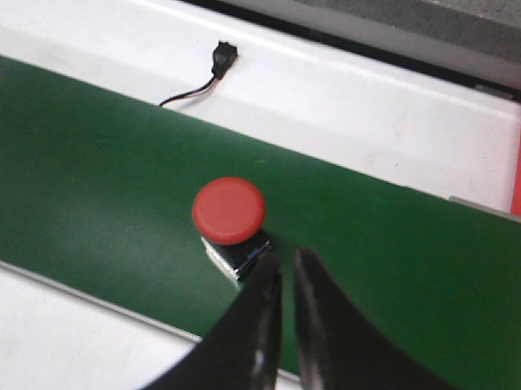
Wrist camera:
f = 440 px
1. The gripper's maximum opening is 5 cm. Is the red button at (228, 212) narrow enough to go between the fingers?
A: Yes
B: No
A
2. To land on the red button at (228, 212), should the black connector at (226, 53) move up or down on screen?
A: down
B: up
A
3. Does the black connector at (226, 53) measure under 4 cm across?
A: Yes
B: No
A
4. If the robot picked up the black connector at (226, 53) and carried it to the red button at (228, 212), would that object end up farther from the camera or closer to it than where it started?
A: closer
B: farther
A
